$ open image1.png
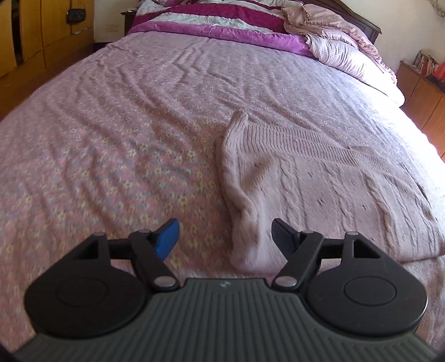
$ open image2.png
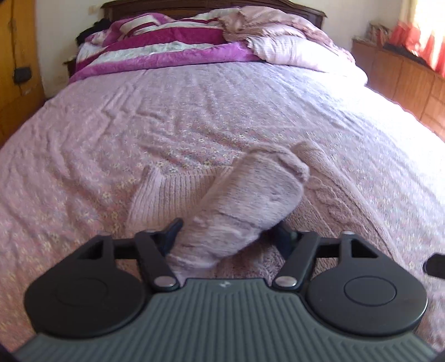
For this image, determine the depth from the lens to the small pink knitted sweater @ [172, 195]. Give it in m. 0.204 m.
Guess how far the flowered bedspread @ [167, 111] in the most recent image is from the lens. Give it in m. 0.445 m.
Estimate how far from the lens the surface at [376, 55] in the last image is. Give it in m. 1.408 m.
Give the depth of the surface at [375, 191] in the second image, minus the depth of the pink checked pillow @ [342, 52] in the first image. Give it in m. -0.664 m.
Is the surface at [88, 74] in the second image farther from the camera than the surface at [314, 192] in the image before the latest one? Yes.
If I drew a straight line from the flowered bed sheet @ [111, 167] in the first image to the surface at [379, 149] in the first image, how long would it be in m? 0.555 m.
